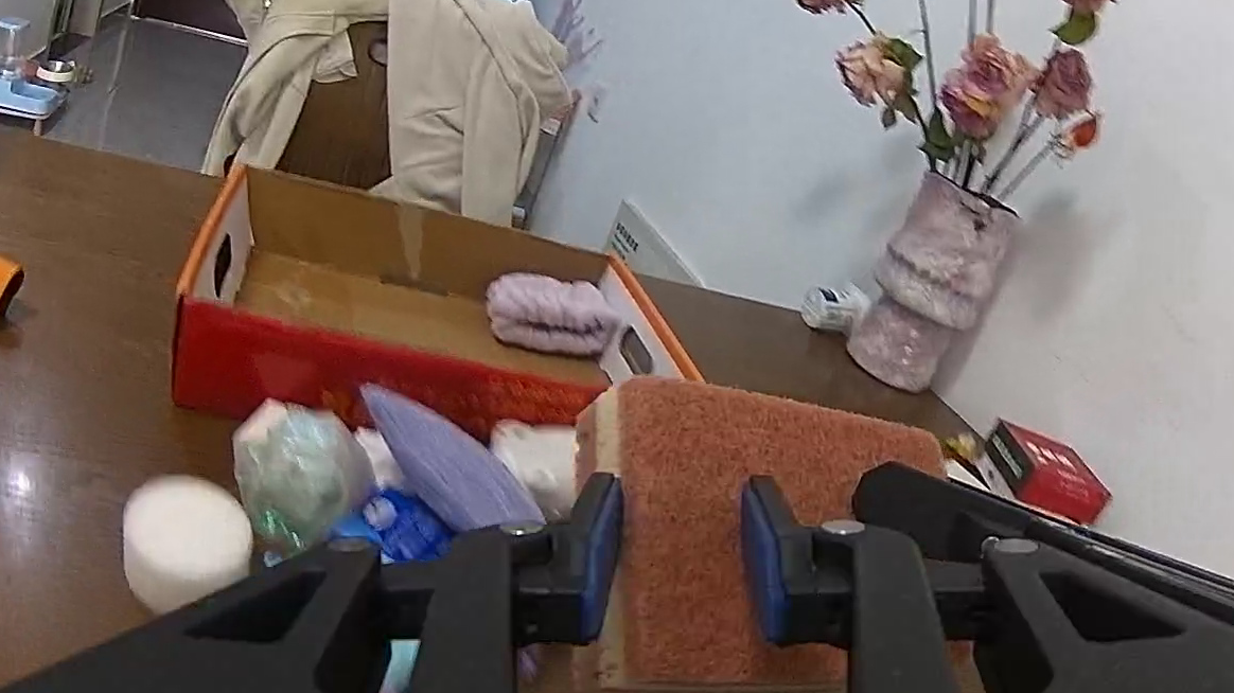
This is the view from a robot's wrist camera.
| the lilac towel at [532, 312] grip opening | 0.057 metres |
| the lilac towel at [532, 312] span | 0.105 metres |
| viewer distance to the cardboard box at [309, 287] | 0.543 metres |
| further back: the lilac towel at [532, 312] or the white roll at [186, 527] | The lilac towel |
